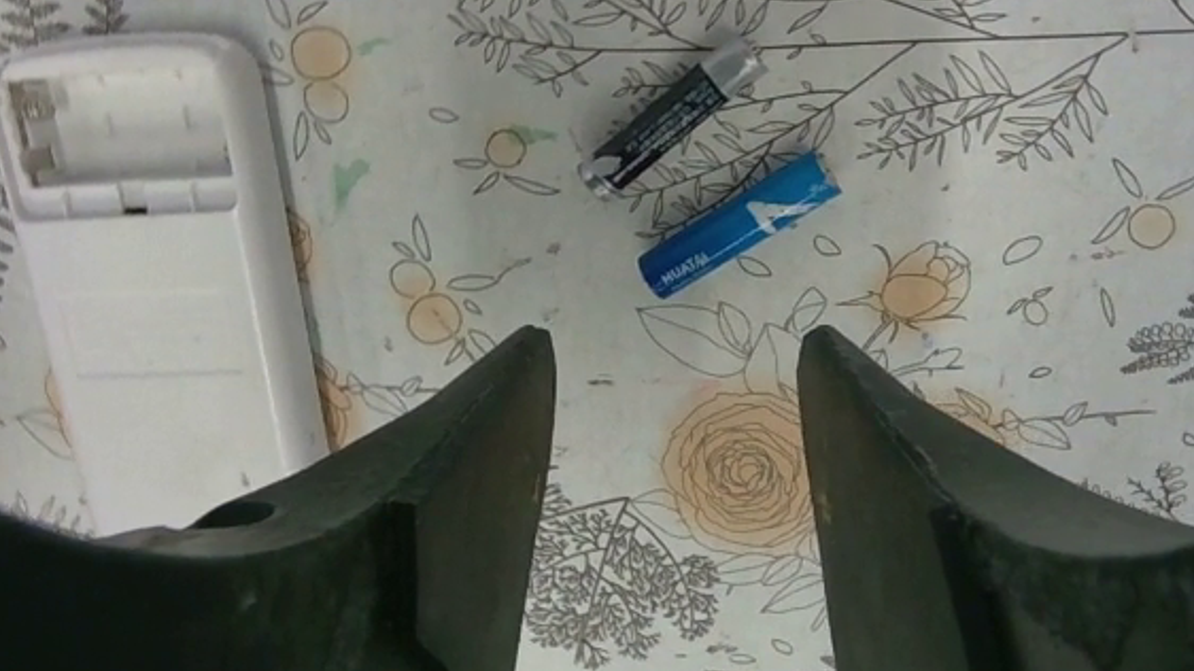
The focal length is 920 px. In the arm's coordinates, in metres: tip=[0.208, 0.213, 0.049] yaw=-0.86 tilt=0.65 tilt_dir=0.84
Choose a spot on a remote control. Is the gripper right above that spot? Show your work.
Remote control: pixel (162, 281)
Going straight down, the gripper lands at: (694, 286)
Error right in the image ≈ -0.108 m
Error up in the image ≈ 0.000 m
Image right, in the arm's axes = (cos(yaw), sin(yaw)) = (cos(-0.86), sin(-0.86)) = (0.652, -0.758)
Image up, in the arm's axes = (-sin(yaw), cos(yaw)) = (0.758, 0.652)
Move = error right × image right + error up × image up = -0.108 × (0.652, -0.758) + 0.000 × (0.758, 0.652) = (-0.070, 0.082) m
Target = tip + move = (0.208, 0.213) + (-0.070, 0.082) = (0.138, 0.295) m
Distance to move = √((-0.070)² + 0.082²) = 0.108 m
Lined up (within 0.02 m)? 0.108 ≥ 0.02, so no
